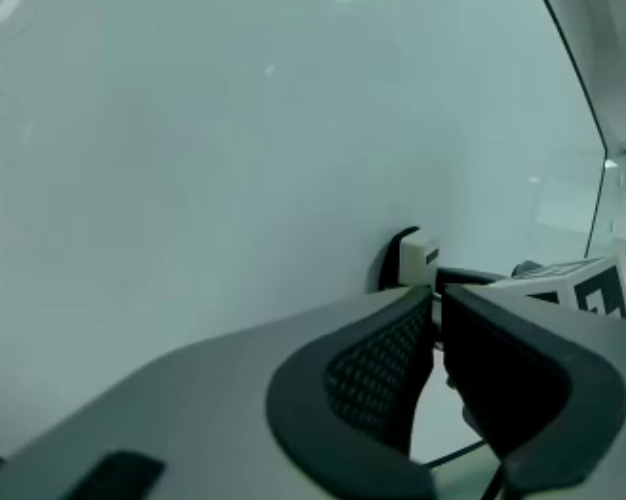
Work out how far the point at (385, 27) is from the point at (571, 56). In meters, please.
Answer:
0.560 metres
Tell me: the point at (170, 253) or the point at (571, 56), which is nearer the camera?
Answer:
the point at (170, 253)
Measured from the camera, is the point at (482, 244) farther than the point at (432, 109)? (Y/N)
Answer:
Y
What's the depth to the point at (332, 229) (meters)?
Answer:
0.259 metres
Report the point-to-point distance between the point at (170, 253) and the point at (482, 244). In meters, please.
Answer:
0.359 metres
